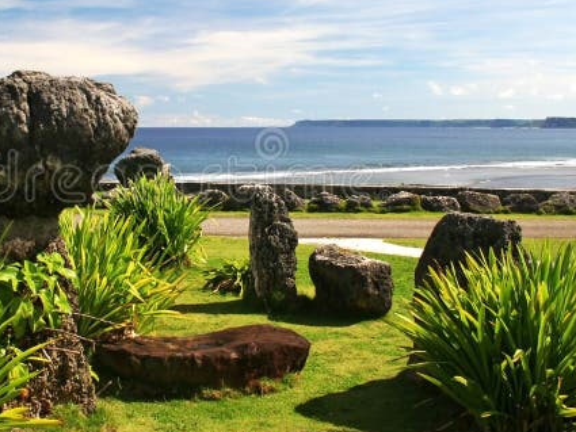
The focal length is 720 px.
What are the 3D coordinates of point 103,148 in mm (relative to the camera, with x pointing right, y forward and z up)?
(-1440, 5505, 526)

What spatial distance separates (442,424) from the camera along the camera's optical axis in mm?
6087

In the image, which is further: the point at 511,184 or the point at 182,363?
the point at 511,184

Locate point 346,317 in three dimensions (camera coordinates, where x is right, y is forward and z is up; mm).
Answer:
(762, 10119, -1367)

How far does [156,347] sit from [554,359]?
135 inches

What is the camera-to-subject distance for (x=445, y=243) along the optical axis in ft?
29.5

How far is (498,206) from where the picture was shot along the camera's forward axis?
26.7 m

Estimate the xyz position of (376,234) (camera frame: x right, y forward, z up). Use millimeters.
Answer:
(2196, 18981, -465)

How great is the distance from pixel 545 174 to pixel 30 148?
6664 centimetres

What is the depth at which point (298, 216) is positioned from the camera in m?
23.6

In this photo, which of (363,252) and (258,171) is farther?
(258,171)

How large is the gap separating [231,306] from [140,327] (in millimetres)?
3058

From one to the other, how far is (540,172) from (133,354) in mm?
66861

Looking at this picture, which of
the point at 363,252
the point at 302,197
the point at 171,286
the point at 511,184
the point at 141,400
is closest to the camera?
the point at 141,400

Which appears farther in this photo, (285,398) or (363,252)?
(363,252)

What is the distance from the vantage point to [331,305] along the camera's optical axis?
33.9ft

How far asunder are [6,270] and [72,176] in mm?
871

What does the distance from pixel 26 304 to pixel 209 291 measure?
6609mm

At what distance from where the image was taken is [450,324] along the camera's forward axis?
6.06 m

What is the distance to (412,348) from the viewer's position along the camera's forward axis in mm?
7425

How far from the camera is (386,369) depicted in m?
7.96

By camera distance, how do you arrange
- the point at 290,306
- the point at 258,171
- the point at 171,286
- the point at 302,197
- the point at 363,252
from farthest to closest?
1. the point at 258,171
2. the point at 302,197
3. the point at 363,252
4. the point at 290,306
5. the point at 171,286

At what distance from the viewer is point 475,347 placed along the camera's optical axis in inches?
231
